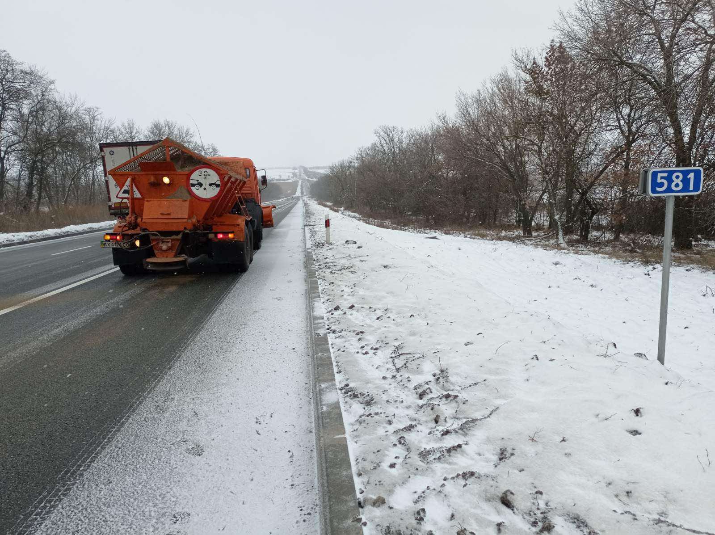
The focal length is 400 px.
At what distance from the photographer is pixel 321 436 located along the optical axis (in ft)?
9.89

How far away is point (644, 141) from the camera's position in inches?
530

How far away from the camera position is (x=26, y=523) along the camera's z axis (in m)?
2.27

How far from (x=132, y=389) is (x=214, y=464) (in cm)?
157

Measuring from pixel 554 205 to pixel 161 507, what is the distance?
1924 centimetres

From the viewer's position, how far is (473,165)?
79.7ft

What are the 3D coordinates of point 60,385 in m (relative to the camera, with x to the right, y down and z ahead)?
(-2.89, 1.15, 3.88)

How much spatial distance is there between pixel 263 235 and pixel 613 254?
47.7ft

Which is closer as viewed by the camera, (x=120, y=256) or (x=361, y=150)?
(x=120, y=256)

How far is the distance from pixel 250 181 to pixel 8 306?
8.14 m

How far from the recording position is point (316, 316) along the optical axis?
5.98 metres

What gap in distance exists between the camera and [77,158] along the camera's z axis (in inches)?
1542

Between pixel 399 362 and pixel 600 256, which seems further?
pixel 600 256

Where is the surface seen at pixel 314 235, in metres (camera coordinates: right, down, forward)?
(-1.85, -1.38, 17.30)

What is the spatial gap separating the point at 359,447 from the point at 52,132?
36.2 metres

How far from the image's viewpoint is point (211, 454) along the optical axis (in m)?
2.86

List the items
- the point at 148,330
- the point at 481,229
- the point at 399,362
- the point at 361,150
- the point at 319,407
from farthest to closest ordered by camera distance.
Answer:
1. the point at 361,150
2. the point at 481,229
3. the point at 148,330
4. the point at 399,362
5. the point at 319,407

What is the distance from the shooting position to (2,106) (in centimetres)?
2622

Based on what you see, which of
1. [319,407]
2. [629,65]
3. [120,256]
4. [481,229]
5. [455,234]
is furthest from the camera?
[481,229]

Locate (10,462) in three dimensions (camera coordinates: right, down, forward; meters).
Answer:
(-2.41, 1.36, 2.77)

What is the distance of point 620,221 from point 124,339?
51.2 ft

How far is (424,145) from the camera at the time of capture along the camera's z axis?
36.8 metres

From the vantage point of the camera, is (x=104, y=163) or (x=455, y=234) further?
(x=455, y=234)
